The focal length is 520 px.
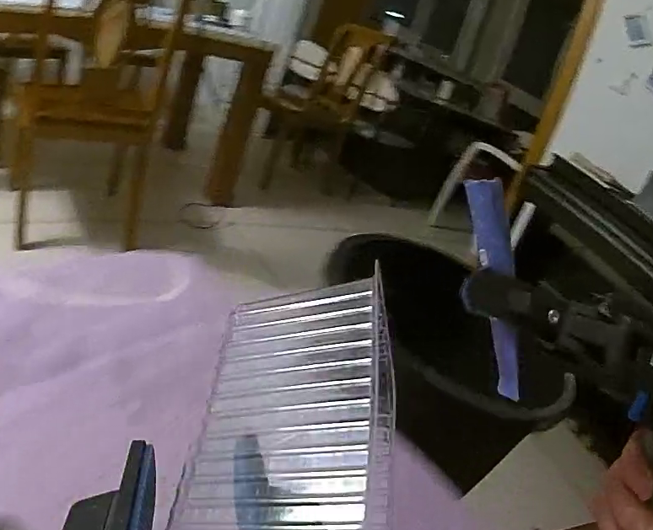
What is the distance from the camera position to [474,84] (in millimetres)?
4348

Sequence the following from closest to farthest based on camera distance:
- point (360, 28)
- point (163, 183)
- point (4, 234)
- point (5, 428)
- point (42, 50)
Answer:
point (5, 428)
point (42, 50)
point (4, 234)
point (163, 183)
point (360, 28)

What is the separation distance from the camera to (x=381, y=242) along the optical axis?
21.86 inches

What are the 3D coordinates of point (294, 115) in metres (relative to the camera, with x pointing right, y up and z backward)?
(-0.155, 0.848, -2.878)

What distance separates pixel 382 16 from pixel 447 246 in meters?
2.303

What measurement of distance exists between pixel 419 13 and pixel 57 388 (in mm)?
4928

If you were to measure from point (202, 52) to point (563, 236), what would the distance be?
1615mm

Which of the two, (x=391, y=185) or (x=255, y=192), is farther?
(x=391, y=185)

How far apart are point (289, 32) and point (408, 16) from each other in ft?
4.904

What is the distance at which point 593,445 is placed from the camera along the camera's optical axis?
183.1cm

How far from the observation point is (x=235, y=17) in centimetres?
217.9

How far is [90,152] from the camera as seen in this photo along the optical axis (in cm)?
239.8

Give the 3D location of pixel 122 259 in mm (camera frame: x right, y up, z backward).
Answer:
(-145, 5, -356)

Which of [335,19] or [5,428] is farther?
[335,19]

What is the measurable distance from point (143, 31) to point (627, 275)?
1.797 metres

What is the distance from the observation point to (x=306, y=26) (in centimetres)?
366.8

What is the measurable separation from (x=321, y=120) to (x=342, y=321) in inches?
114.98

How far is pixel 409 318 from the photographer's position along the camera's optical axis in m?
0.599

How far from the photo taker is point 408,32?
14.222 ft

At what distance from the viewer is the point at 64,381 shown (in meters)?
0.238

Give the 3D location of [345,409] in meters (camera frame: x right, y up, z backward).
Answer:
(0.005, -0.030, -0.107)

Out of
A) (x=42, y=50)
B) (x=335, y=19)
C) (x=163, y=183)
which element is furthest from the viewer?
(x=335, y=19)

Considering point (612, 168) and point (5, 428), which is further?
point (612, 168)
